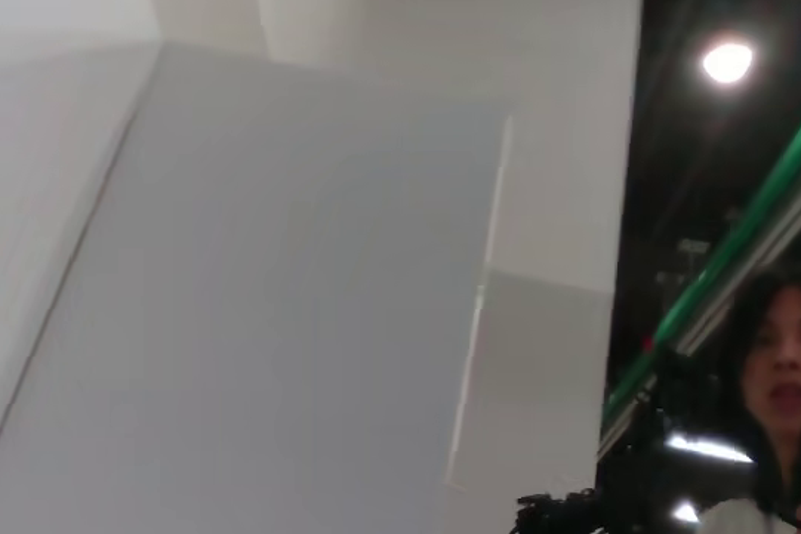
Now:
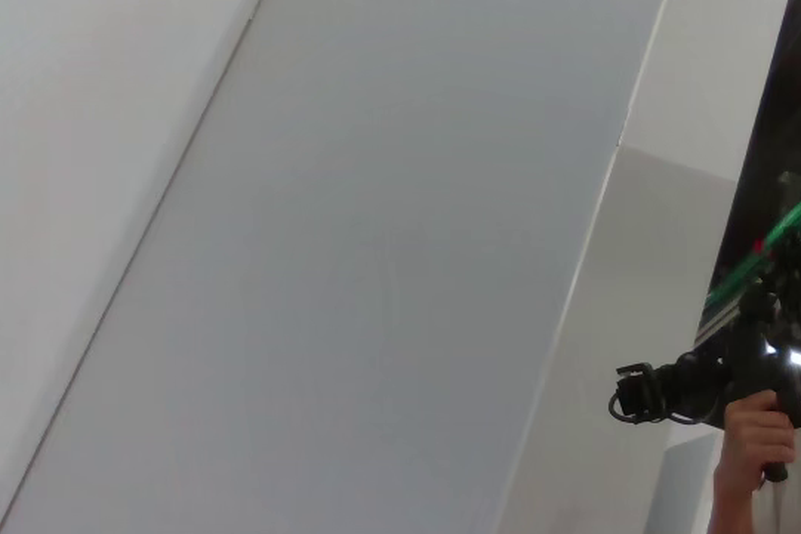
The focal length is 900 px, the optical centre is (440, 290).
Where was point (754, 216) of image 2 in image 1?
[639, 315]
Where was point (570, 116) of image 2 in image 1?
[427, 265]
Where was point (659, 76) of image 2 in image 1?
[524, 201]
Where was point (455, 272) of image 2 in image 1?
[328, 439]
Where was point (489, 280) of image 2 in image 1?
[364, 442]
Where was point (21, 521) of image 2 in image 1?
out of view
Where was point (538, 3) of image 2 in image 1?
[383, 161]
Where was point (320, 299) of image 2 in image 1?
[187, 487]
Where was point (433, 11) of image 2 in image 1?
[280, 178]
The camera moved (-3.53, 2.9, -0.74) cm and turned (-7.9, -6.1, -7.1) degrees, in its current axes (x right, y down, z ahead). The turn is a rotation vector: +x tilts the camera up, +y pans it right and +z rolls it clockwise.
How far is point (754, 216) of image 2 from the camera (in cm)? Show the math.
Same point in image 1: (639, 315)
Lens distortion: small
Without the rotation = (639, 315) rotated by (7.9, 6.1, 7.1) degrees = (746, 221)
Shift in x = 746 - 754 = -8 px, too small to triangulate
Estimated depth ~ 585.1 cm
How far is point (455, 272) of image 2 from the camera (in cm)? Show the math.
Same point in image 1: (328, 439)
Lens distortion: small
Without the rotation = (328, 439) rotated by (7.9, 6.1, 7.1) degrees = (416, 304)
Shift in x = 416 - 455 = -39 px
Pixels from centre = 416 - 440 = -24 px
Depth = (focal length * move right - pixels from centre * move ahead) / shift = (900 * (-3.53) - (-24) * (-0.74)) / (-39) = (-3177 - 17.76) / (-39) = -3194.76 / (-39) = 81.9 cm
